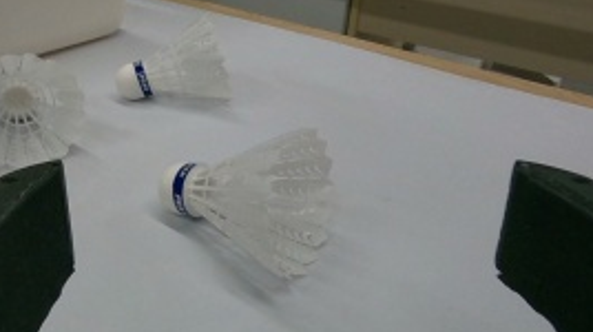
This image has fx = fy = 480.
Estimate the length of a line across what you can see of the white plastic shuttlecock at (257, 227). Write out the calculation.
True size ≈ 5.1 cm
Endpoints: (238, 156), (270, 271)
Size in the image = √((270 − 238)² + (271 − 156)²) = 119 px
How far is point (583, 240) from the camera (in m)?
0.08
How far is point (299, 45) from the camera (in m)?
0.47
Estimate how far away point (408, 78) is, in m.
0.41
